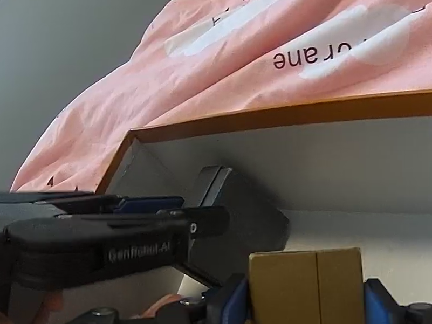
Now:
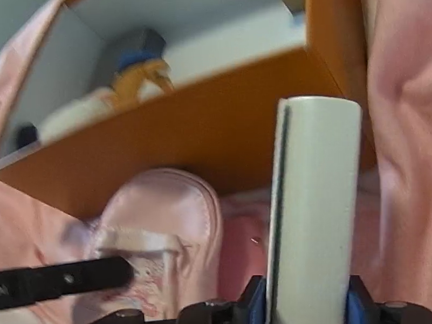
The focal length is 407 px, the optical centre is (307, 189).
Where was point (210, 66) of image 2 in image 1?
hidden
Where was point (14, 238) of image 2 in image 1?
out of view
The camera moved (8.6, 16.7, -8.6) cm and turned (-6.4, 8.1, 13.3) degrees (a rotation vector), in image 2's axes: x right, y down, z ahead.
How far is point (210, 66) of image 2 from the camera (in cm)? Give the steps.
In image 1: hidden, so can't triangulate
Estimated depth: about 35.6 cm
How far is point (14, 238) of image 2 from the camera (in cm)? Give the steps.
In image 1: out of view, so can't triangulate
Estimated depth: about 34.2 cm
